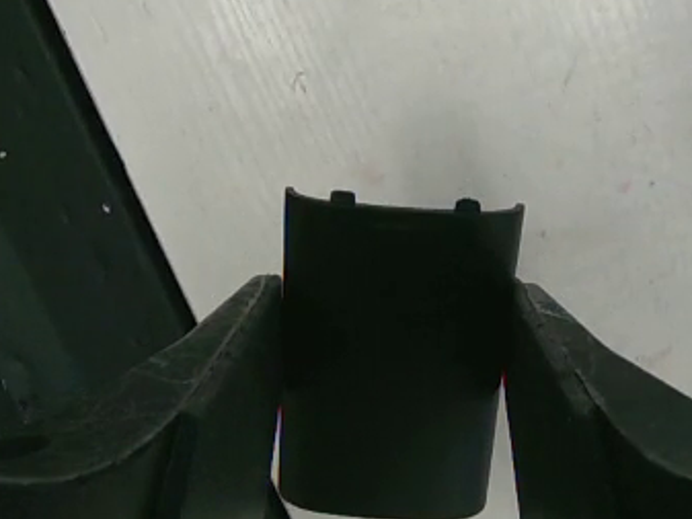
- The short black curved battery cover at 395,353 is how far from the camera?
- 13.9 centimetres
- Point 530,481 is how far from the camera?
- 11.9 centimetres
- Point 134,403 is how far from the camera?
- 9.0 centimetres
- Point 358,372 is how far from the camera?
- 14.1 centimetres
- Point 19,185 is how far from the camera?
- 24.9 centimetres
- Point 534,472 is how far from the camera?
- 11.5 centimetres
